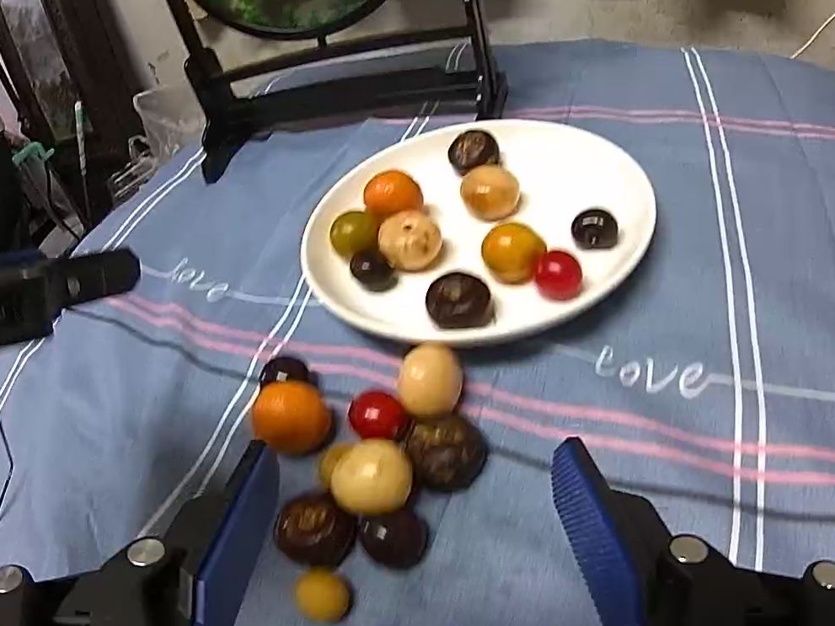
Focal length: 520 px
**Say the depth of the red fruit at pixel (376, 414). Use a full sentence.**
Measured from the camera, the red fruit at pixel (376, 414) is 0.272 metres away.

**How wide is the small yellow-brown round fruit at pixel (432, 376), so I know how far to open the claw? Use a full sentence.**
Side to side, the width of the small yellow-brown round fruit at pixel (432, 376) is about 0.035 metres.

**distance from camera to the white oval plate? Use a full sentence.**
Relative to the camera, the white oval plate sits at a depth of 0.393 metres.

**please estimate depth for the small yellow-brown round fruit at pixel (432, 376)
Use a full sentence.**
The z-distance from the camera to the small yellow-brown round fruit at pixel (432, 376) is 0.272 metres.

